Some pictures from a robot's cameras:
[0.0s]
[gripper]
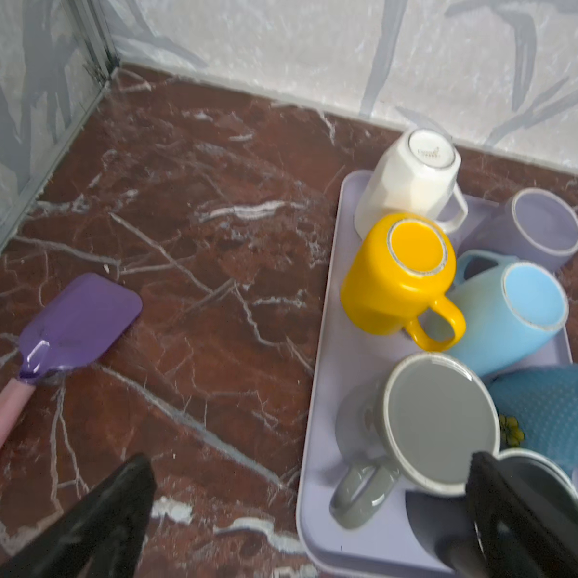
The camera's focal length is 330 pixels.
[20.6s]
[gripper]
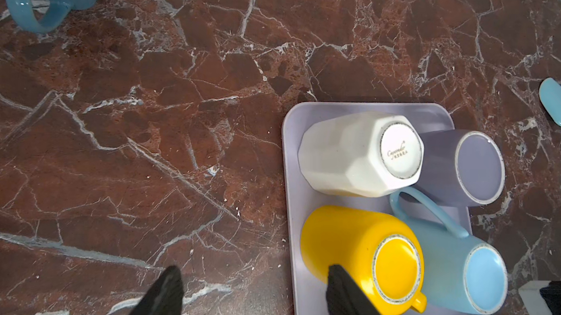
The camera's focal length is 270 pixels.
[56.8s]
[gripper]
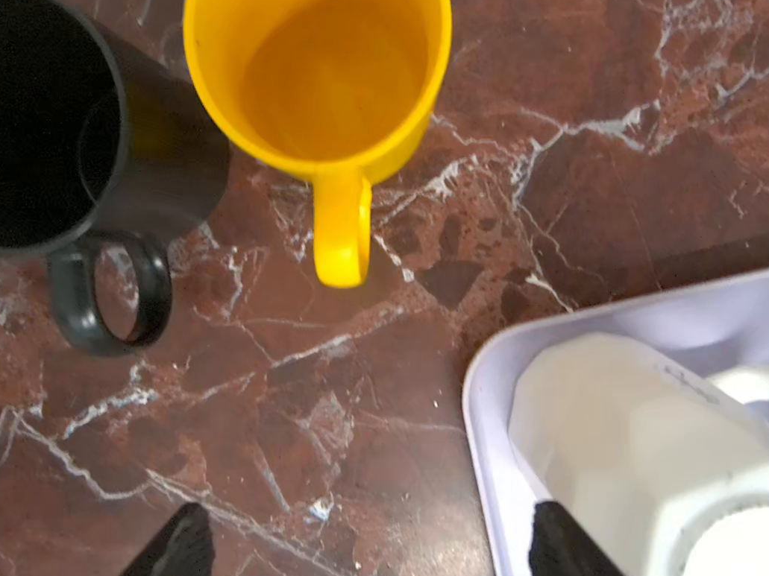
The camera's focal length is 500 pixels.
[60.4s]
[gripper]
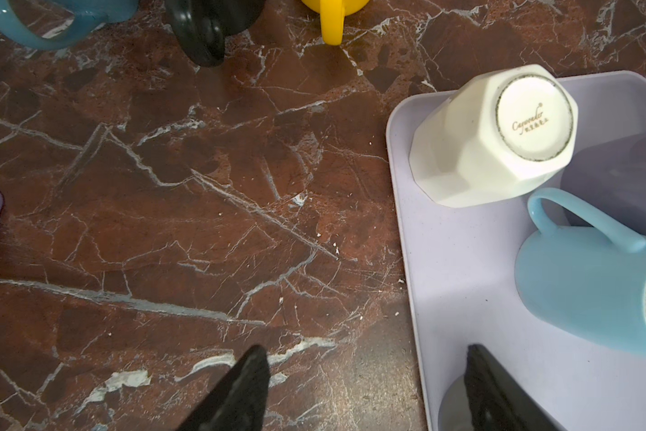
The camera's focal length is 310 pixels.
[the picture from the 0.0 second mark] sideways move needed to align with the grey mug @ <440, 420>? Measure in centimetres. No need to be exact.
8cm right.
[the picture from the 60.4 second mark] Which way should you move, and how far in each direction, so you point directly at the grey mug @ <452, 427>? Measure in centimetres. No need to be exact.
7cm right, 18cm down.
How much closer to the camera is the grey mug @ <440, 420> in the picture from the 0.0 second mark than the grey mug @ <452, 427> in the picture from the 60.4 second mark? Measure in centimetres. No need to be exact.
4cm.
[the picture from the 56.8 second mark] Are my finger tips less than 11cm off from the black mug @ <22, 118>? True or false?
False.
